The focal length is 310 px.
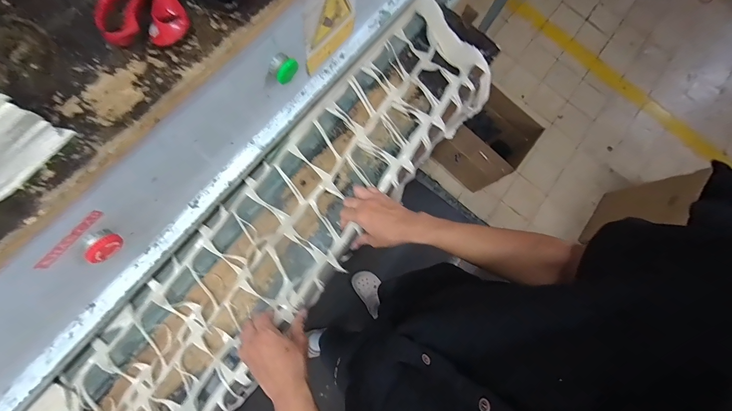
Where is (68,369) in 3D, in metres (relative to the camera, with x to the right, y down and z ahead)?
(-0.476, 0.262, 0.497)

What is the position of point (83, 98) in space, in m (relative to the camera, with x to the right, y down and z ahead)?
(-0.283, -0.108, 0.311)

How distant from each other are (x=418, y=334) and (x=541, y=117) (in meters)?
2.01

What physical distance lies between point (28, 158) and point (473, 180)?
5.366ft

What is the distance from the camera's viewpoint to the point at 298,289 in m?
0.53

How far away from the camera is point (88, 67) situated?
1.045 ft

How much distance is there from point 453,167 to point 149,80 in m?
1.57

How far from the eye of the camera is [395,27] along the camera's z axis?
68.0cm

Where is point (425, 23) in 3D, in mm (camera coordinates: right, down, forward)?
(133, -410, 700)

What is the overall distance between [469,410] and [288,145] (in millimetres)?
506

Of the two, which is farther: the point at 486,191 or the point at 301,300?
the point at 486,191

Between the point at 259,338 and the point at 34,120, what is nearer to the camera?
the point at 34,120

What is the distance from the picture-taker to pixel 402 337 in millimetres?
365

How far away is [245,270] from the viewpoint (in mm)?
534

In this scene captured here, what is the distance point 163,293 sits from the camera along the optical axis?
1.749ft

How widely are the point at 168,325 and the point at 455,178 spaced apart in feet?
5.02

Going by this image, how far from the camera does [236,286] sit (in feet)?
1.78

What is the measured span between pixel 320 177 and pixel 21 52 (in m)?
0.41

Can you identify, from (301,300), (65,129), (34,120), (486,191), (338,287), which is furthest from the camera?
(486,191)

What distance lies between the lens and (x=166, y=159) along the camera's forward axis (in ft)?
1.76

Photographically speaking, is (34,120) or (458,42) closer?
(34,120)

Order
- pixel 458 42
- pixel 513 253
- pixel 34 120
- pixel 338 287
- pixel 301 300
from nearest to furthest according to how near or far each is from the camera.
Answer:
pixel 34 120
pixel 513 253
pixel 301 300
pixel 458 42
pixel 338 287

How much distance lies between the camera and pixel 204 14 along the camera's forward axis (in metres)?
0.34
